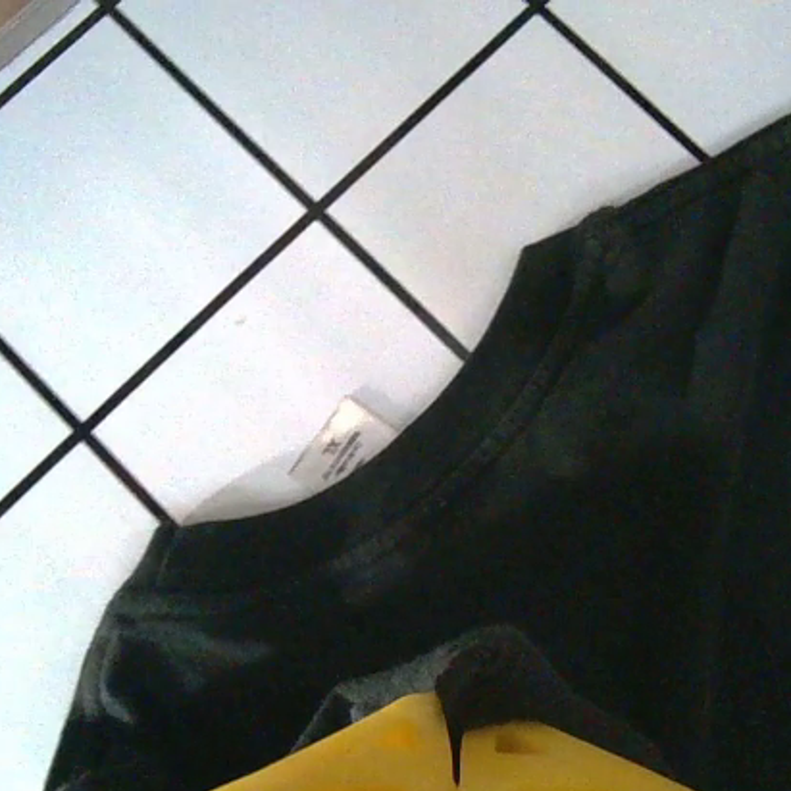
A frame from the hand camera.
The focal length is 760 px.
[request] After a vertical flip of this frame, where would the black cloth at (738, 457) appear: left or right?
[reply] right
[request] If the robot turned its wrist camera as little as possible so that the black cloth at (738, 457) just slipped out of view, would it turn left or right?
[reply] left
